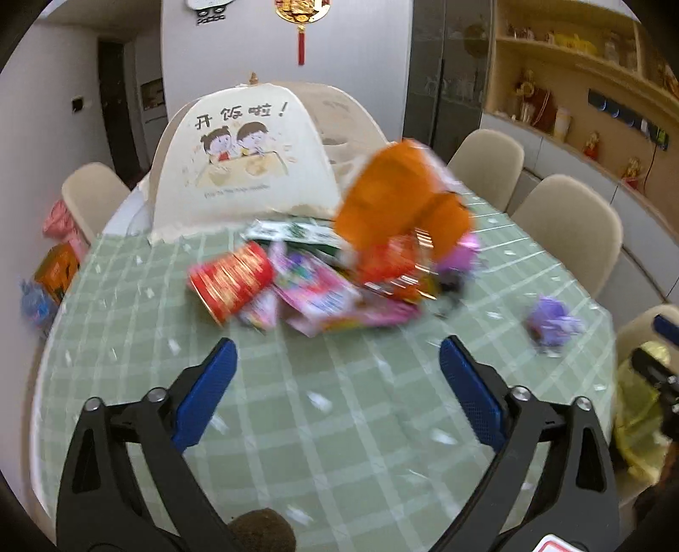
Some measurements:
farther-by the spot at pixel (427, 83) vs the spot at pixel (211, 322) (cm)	109.8
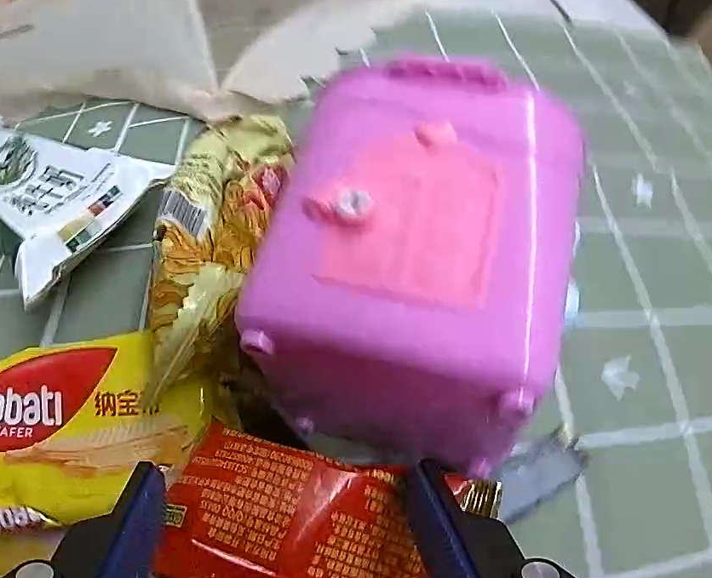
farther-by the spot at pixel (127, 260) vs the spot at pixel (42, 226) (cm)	3.4
